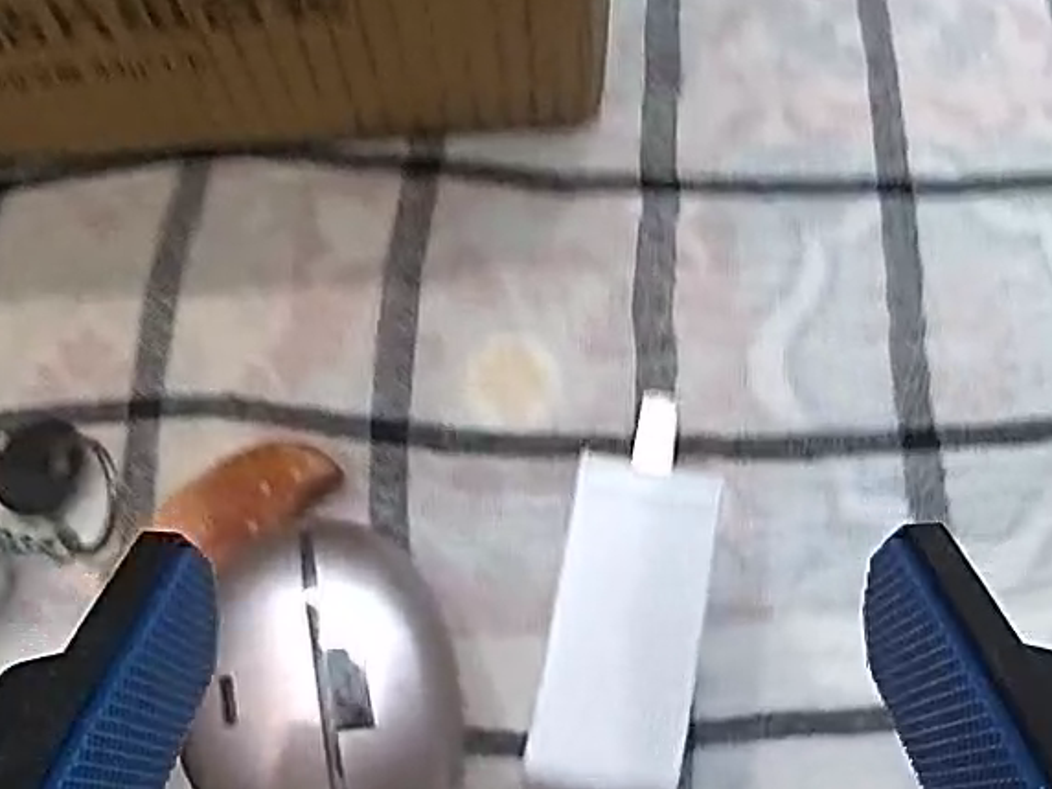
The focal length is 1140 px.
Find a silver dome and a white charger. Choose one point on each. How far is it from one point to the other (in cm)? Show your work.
Silver dome: pixel (326, 705), depth ≈ 16.7 cm
White charger: pixel (628, 631), depth ≈ 15.9 cm
Difference across the image ≈ 4.9 cm
Depth difference = 16.7 - 15.9 = 0.8 cm
Straight-line distance = sqrt(difference across the image^2 + depth difference^2) = sqrt(4.9^2 + 0.8^2) = 5.0 cm
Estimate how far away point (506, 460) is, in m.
0.21
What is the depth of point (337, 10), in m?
0.20
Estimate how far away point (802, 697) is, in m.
0.19
